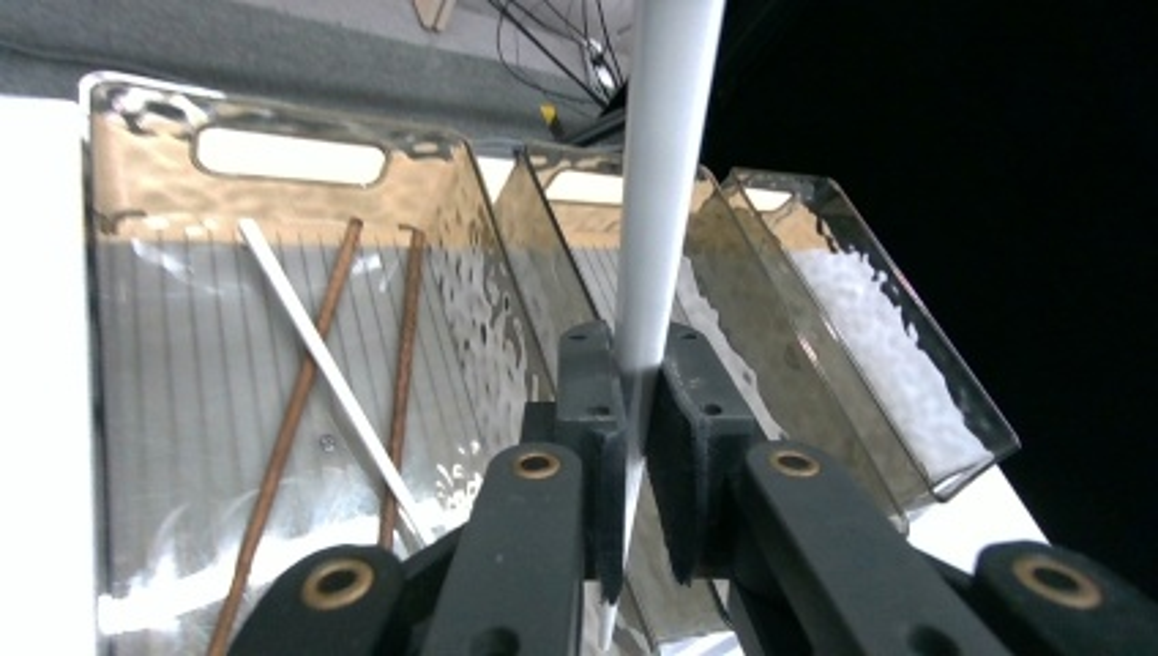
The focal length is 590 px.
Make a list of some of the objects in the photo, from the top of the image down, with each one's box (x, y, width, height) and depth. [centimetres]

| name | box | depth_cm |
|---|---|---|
| clear plastic bin | [82, 74, 472, 579] | 25.4 |
| clear plastic bin | [494, 145, 435, 497] | 39.6 |
| clear plastic bin | [724, 169, 295, 342] | 52.7 |
| brown wooden stick | [380, 230, 46, 319] | 34.1 |

